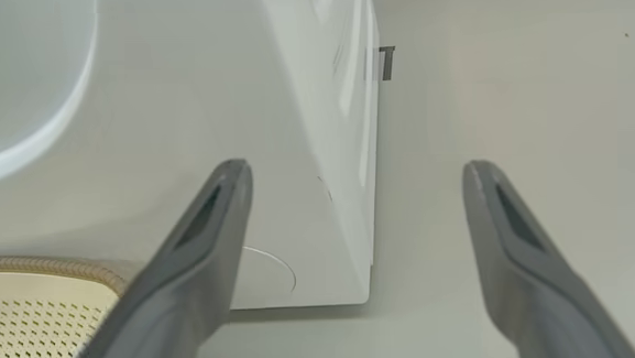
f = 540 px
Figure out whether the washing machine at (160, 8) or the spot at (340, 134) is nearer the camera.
The washing machine at (160, 8) is nearer.

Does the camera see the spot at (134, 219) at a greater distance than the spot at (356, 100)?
no

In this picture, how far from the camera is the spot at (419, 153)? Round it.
61 centimetres from the camera.

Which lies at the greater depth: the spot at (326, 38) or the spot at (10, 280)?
My answer is the spot at (10, 280).

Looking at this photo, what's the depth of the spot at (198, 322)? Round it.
Around 8 centimetres.

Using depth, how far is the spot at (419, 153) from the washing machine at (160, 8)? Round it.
About 40 centimetres apart.

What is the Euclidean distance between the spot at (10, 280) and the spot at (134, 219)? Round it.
14 centimetres

